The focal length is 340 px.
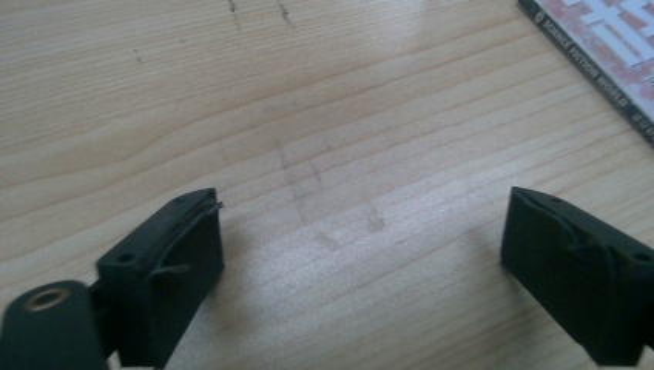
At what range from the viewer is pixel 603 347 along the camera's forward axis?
6.1cm

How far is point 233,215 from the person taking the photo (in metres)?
0.11

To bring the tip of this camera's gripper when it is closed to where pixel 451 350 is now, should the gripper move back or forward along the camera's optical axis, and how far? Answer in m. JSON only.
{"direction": "back", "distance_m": 0.020}

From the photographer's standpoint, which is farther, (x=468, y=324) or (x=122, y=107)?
(x=122, y=107)

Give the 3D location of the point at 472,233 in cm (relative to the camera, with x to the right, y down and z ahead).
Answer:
(4.7, 1.6, 10.7)

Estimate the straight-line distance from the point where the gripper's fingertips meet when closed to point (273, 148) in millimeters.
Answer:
36

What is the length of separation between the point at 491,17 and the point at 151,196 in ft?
0.51

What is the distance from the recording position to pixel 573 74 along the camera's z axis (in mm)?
131

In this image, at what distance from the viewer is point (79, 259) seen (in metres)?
0.10

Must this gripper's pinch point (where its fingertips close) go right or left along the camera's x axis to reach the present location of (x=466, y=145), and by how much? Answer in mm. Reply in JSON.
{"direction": "right", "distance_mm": 40}

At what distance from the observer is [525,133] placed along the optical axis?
0.397 feet

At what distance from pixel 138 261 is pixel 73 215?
74 mm

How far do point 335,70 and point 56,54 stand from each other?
12.0 centimetres

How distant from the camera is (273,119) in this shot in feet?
0.41

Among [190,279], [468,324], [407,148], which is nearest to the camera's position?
[190,279]

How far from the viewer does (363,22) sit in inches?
5.70

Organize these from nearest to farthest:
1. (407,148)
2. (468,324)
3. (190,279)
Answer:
(190,279)
(468,324)
(407,148)

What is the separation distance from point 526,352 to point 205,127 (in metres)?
0.13

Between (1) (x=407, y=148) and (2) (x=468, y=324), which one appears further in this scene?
(1) (x=407, y=148)

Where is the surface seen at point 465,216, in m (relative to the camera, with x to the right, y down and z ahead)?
(0.045, 0.010, 0.110)

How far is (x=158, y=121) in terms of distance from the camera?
0.13 meters

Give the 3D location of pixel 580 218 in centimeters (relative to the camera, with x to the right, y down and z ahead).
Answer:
(5.3, 0.7, 7.0)

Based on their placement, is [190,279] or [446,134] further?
[446,134]

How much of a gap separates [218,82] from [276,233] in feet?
0.22

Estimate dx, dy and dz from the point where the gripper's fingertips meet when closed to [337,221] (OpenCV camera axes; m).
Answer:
(-0.006, 0.004, -0.004)

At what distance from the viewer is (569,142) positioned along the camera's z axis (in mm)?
119
